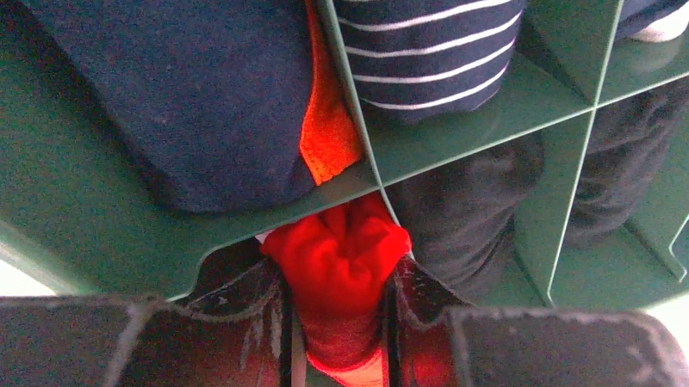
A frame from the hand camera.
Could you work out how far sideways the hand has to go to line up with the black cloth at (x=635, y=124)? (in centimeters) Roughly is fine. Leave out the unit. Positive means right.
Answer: +10
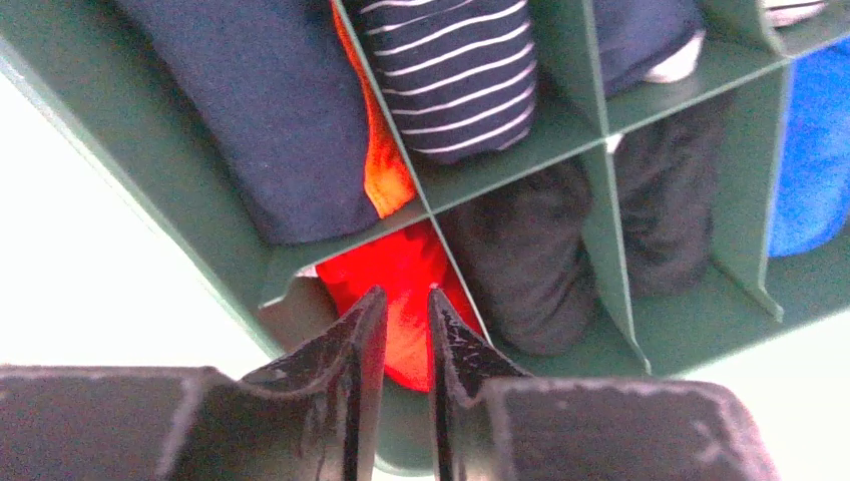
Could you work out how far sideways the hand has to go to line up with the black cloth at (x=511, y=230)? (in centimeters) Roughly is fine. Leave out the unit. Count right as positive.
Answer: +4
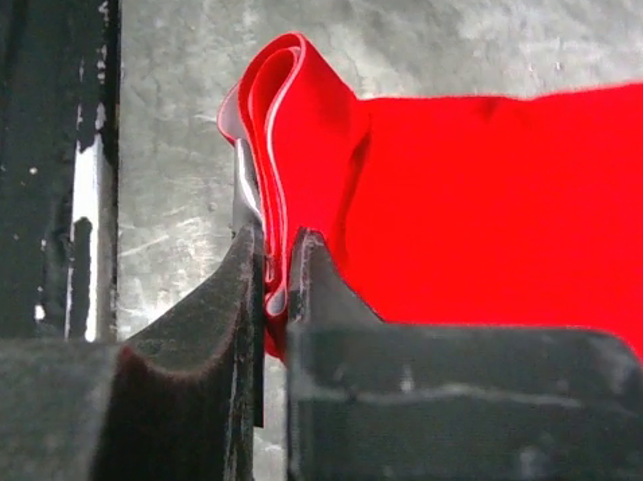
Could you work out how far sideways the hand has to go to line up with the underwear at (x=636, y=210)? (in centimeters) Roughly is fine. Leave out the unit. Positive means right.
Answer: +9
